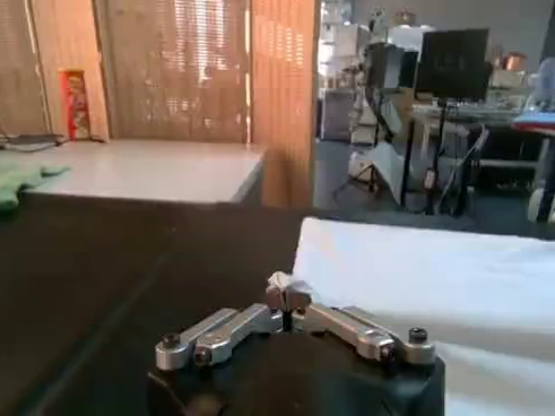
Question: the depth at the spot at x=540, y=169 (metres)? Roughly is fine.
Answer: 3.47 m from the camera.

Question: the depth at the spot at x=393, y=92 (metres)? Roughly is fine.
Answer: 2.91 m from the camera.

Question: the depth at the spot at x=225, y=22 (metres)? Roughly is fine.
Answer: 1.20 m from the camera.

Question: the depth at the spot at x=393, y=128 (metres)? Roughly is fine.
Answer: 3.92 m from the camera.

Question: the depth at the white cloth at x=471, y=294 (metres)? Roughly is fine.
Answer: 0.35 m from the camera.

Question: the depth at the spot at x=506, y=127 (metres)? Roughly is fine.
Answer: 1.94 m from the camera.

